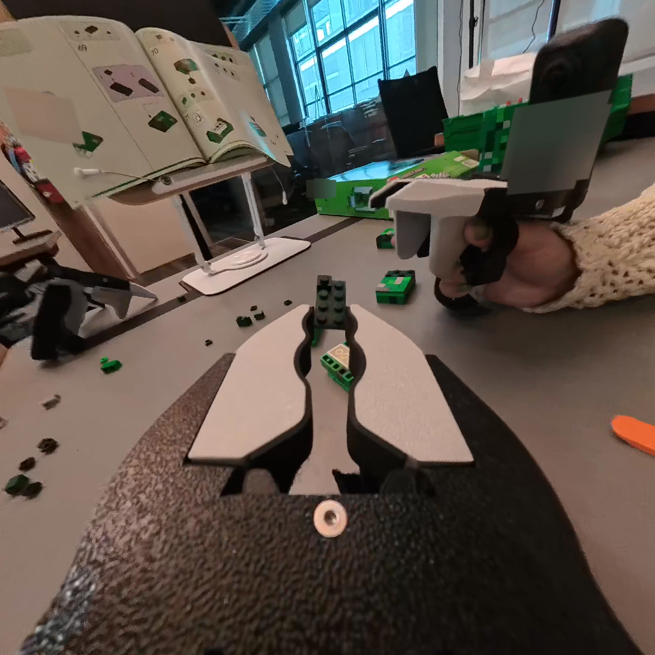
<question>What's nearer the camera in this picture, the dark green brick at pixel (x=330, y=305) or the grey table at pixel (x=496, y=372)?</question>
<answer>dark green brick</answer>
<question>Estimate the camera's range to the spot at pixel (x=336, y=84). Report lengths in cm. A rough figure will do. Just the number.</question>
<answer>493</answer>
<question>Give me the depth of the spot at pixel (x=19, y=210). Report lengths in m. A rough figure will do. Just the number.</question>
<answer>1.96</answer>
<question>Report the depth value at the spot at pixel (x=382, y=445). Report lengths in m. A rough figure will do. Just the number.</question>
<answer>0.07</answer>
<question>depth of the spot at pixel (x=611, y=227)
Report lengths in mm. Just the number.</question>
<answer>203</answer>
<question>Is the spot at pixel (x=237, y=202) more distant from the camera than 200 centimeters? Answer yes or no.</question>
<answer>Yes.</answer>
